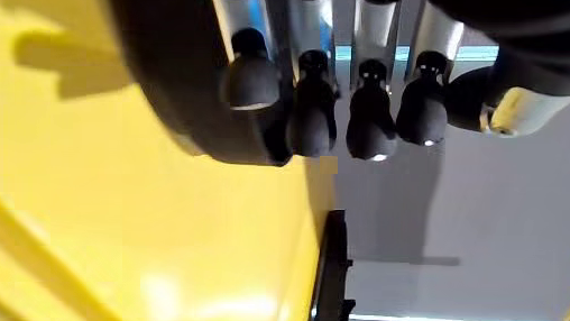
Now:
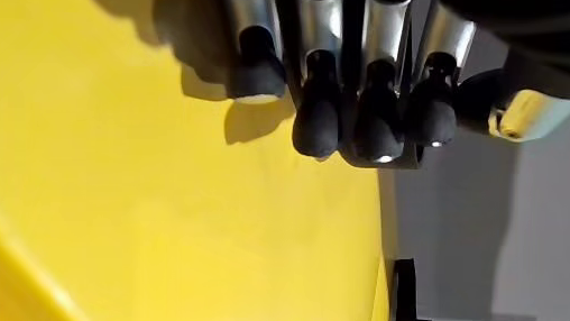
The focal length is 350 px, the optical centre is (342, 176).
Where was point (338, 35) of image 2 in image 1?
moved
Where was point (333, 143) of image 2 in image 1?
on the gripper
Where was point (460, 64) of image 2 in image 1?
on the gripper
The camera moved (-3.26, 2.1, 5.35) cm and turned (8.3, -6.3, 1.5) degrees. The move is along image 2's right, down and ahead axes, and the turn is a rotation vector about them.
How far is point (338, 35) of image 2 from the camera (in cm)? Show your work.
Match in image 1: it moved, so can't triangulate
Estimated depth ≈ 11.2 cm
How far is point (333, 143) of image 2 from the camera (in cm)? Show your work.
Match in image 1: it moves with the camera, so can't triangulate
Estimated depth ≈ 11.0 cm
